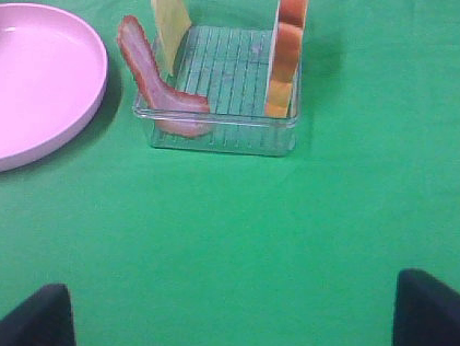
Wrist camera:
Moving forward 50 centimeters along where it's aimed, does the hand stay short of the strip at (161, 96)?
No

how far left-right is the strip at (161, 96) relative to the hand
5 centimeters to the left

